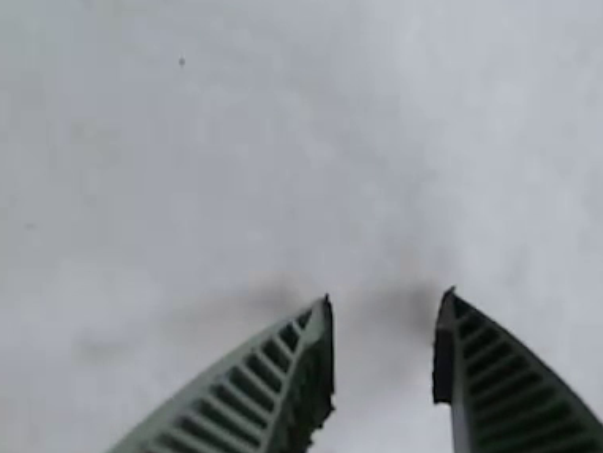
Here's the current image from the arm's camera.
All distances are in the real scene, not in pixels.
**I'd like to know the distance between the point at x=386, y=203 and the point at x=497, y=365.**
It comes to 3.7 cm.

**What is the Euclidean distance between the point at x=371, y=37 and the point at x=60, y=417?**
~8.9 cm

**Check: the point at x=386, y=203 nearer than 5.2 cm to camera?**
no

